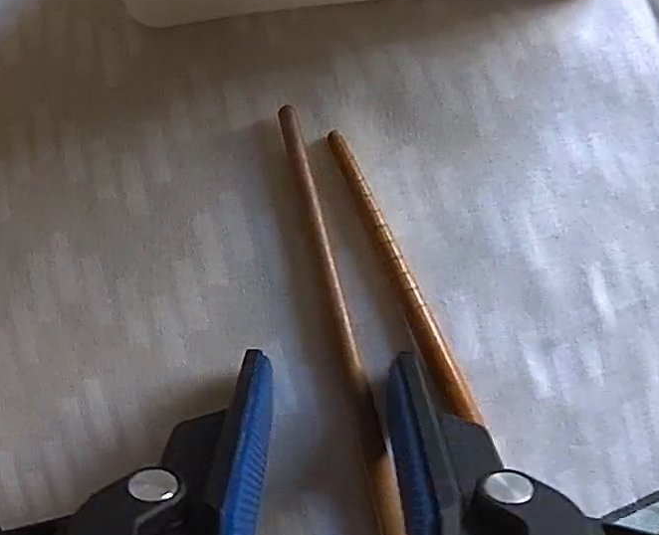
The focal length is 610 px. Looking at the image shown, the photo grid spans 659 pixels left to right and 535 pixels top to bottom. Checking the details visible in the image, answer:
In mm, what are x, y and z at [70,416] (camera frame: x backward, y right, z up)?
(-129, -59, -35)

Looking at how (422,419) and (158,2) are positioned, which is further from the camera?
(158,2)

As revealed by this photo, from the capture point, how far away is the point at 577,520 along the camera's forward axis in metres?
0.073

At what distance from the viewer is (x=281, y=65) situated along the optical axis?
0.141 m

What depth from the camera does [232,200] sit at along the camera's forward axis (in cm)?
13.7

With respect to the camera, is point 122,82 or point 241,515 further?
point 122,82

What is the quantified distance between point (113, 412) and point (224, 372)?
0.089 feet

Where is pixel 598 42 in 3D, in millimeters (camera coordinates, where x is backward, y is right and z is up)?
(-145, 72, 59)

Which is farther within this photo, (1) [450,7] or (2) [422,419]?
(1) [450,7]

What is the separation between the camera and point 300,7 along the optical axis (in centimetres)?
14.2

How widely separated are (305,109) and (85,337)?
0.073 meters

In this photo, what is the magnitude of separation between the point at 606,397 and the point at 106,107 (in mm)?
139

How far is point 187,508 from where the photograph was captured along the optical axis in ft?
0.267

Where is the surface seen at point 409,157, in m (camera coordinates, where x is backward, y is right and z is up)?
(-0.139, 0.019, 0.025)

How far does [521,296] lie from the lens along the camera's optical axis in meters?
0.135

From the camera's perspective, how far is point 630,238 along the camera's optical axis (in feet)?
0.451

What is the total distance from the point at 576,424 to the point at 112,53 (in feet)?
0.473

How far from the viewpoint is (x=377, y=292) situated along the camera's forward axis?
0.441ft

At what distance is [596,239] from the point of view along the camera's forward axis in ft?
0.450

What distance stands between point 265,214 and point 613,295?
8.4 cm

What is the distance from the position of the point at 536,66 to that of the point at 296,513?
12.1cm
